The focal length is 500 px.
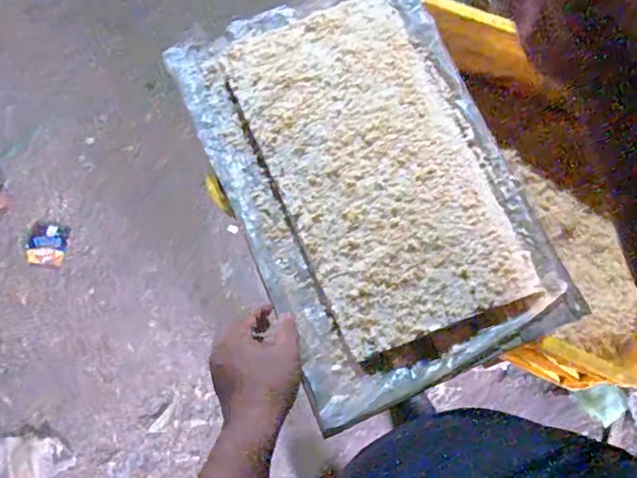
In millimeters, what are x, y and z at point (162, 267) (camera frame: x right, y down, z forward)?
(-443, 85, 1499)

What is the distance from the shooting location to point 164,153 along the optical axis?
5.311 ft

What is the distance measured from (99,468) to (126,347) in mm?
319

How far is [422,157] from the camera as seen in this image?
0.570 meters

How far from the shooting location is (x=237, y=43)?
2.194 ft

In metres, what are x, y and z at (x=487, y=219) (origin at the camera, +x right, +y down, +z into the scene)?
(0.190, -0.022, 0.543)

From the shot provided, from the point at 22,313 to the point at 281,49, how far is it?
1.217 meters

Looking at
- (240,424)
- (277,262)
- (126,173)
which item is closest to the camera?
(240,424)

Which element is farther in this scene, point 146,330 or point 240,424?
point 146,330

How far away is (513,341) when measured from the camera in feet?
1.755

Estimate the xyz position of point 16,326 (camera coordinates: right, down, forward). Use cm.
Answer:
(-83.0, 24.7, 147.0)

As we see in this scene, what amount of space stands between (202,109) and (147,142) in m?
1.077

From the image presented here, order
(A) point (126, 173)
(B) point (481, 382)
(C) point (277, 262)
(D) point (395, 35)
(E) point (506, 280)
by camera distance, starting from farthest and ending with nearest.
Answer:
(A) point (126, 173)
(B) point (481, 382)
(D) point (395, 35)
(C) point (277, 262)
(E) point (506, 280)

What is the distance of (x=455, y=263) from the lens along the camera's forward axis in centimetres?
52.9

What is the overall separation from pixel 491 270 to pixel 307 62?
0.338 metres

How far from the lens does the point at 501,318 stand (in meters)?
0.538

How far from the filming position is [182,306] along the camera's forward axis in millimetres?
1472

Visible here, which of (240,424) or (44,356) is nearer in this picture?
(240,424)

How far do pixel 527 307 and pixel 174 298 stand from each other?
3.747ft

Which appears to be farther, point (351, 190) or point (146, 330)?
point (146, 330)

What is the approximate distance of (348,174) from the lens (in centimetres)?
57.0

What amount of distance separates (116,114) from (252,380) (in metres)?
1.501

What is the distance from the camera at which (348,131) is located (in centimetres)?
58.9
